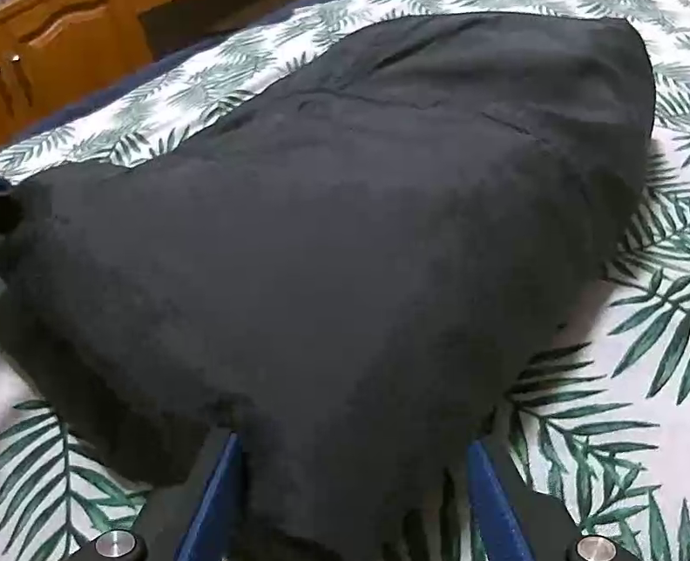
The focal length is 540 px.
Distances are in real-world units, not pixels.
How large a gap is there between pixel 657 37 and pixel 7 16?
1249 millimetres

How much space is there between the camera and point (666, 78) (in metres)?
0.405

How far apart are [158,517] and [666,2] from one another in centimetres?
90.4

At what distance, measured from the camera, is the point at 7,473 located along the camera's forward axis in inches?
7.74

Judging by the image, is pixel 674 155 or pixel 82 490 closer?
pixel 82 490

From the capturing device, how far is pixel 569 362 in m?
0.199

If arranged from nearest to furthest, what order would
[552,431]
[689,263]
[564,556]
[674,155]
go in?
[564,556] → [552,431] → [689,263] → [674,155]

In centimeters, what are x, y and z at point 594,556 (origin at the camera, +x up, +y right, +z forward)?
(-4.3, 3.9, 7.0)

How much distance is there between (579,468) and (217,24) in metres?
1.691

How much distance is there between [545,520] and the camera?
0.081 meters

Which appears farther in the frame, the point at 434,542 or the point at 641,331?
the point at 641,331

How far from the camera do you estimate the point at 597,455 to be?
164mm

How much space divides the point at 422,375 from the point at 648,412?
0.098 m

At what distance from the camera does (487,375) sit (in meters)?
0.158

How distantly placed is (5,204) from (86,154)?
35.2 cm

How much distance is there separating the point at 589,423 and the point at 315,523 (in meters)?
0.110

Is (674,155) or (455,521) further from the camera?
(674,155)

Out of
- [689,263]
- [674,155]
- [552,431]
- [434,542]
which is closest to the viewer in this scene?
[434,542]

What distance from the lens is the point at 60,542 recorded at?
0.168m

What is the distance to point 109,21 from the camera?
46.33 inches

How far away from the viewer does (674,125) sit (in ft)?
1.098

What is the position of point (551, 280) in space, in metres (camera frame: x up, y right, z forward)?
(0.001, 0.072, 0.179)

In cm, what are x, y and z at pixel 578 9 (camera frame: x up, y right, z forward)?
(37.7, 31.7, 62.3)
